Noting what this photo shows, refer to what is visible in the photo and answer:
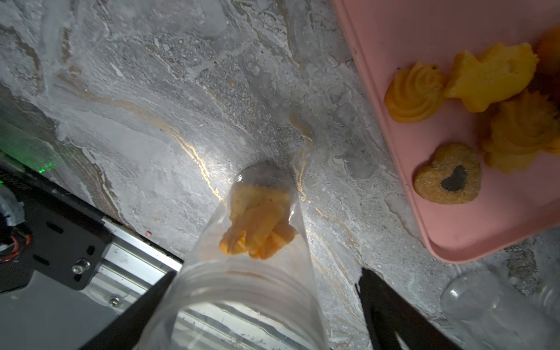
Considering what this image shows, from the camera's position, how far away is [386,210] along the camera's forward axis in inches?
7.29

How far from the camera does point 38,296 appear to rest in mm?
194

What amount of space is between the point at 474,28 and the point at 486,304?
0.820 feet

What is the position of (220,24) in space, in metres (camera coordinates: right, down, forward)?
(-0.044, -0.102, 0.138)

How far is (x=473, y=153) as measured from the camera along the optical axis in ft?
0.517

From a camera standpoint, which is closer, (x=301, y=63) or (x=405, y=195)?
(x=301, y=63)

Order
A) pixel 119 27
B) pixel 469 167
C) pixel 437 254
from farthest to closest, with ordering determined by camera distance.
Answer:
pixel 437 254, pixel 469 167, pixel 119 27

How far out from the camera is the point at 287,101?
0.508ft

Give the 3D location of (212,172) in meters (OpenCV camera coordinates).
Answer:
(-0.060, -0.002, 0.169)

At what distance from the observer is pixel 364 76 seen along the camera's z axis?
14.5 centimetres

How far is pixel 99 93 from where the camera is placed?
14.8cm

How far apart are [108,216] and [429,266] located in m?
0.318

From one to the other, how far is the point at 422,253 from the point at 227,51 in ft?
0.805

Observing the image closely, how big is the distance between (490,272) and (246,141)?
0.889 feet

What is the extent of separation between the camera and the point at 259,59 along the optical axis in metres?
0.146

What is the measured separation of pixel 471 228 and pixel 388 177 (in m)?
0.093

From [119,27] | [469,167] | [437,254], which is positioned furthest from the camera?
[437,254]

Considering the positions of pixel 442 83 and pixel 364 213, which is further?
pixel 364 213

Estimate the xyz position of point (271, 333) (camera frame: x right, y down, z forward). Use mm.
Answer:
(-10, 164, 221)

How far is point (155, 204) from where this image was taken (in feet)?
0.577

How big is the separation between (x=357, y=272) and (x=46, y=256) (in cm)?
29.6

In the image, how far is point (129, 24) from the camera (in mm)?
136

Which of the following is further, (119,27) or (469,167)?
(469,167)
